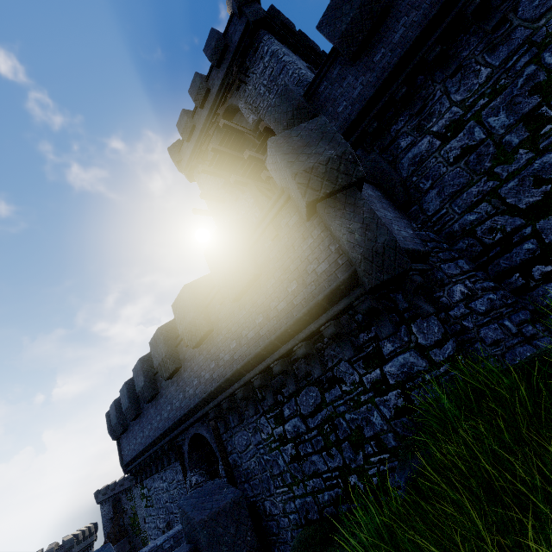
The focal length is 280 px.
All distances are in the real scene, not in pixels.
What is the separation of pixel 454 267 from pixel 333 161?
3602mm

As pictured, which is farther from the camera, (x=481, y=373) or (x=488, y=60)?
(x=488, y=60)

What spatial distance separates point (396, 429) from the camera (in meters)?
5.17

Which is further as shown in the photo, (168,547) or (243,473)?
(168,547)

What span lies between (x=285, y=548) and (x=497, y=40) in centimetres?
1347

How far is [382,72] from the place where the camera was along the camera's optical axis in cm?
757

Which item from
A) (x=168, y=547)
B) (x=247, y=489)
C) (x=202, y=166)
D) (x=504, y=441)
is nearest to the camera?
(x=504, y=441)

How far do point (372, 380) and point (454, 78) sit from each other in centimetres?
749

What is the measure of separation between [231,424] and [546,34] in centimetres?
1256

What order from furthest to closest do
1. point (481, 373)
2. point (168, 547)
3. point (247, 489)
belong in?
1. point (168, 547)
2. point (247, 489)
3. point (481, 373)

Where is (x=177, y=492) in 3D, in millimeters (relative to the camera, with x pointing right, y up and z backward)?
(-4439, -9712, -12406)

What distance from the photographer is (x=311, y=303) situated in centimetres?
589

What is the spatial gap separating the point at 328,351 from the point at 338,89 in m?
7.91

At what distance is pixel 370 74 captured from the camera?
7.82m

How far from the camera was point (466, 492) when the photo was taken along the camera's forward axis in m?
2.56

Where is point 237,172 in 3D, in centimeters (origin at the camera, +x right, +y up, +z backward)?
(-219, 592, -1573)

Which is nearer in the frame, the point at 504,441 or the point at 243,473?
the point at 504,441

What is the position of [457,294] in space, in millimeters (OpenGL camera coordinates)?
(3813, -389, -5797)

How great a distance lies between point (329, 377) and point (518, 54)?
8.09m

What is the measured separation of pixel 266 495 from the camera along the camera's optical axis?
7.91 meters

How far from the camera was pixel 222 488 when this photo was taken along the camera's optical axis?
318 inches

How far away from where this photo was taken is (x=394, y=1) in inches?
287

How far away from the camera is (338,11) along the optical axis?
7.94 m
